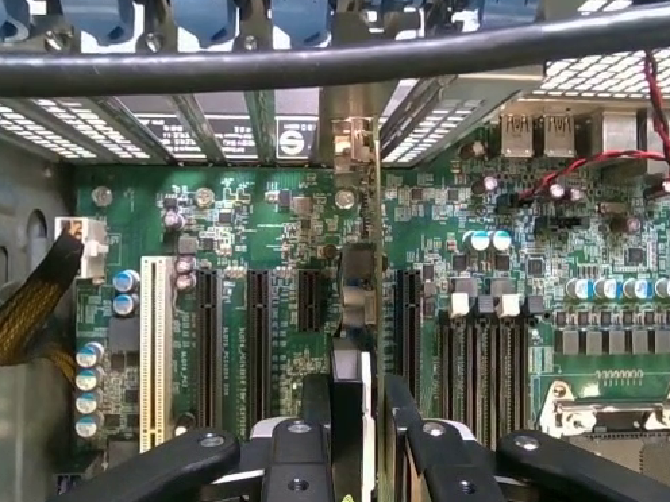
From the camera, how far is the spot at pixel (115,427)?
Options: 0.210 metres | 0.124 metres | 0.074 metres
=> 0.210 metres
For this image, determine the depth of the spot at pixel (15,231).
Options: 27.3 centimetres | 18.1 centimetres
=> 18.1 centimetres
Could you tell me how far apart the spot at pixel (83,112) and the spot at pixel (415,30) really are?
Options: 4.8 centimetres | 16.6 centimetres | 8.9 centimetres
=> 8.9 centimetres
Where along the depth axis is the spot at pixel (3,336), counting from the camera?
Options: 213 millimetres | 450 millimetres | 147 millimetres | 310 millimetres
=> 147 millimetres
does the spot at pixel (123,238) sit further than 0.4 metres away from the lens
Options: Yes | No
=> No
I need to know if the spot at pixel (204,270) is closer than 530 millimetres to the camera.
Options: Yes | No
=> Yes
